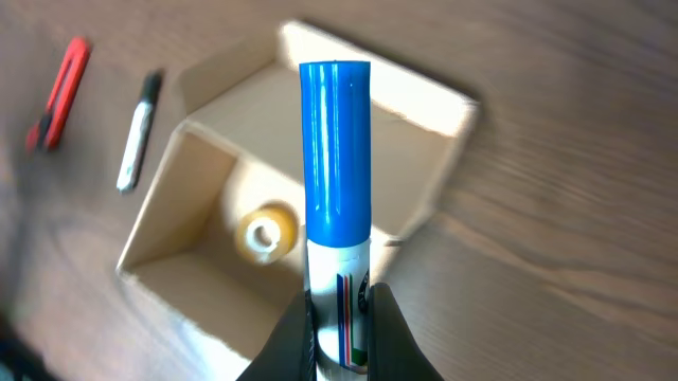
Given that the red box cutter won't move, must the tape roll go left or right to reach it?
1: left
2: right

1

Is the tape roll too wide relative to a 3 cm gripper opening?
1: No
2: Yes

2

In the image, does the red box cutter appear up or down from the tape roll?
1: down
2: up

2

